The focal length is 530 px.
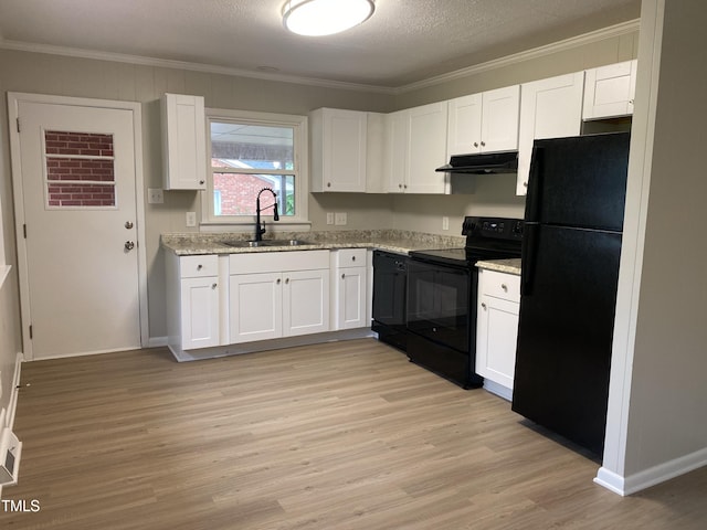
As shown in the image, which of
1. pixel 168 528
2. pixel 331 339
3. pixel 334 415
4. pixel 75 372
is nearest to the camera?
pixel 168 528

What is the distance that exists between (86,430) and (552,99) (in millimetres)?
3312

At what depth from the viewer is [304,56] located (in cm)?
404

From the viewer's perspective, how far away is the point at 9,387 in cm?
301

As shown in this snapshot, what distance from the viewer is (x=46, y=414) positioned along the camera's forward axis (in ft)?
10.1

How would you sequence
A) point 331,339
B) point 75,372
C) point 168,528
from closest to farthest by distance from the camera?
point 168,528, point 75,372, point 331,339

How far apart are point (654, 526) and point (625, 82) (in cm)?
220

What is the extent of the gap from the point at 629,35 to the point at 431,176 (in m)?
1.68

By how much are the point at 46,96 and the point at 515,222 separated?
3.55 metres

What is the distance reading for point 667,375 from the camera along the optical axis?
2.43 meters

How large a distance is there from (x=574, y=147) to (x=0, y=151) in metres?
3.55

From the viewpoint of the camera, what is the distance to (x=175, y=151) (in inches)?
161

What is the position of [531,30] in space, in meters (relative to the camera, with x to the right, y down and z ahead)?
(1.11, -1.46, 3.33)

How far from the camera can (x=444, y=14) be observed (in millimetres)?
3055

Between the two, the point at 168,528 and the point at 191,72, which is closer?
the point at 168,528

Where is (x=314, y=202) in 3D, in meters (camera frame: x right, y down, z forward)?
(-0.37, -0.59, 5.00)

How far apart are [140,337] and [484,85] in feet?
11.3

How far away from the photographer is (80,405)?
3213mm

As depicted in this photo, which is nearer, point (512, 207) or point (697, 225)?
point (697, 225)

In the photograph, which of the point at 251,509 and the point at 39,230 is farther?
the point at 39,230

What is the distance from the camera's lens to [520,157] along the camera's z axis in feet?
11.5

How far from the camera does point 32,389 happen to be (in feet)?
11.3

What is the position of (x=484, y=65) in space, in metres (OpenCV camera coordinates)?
(1.02, -1.56, 4.17)
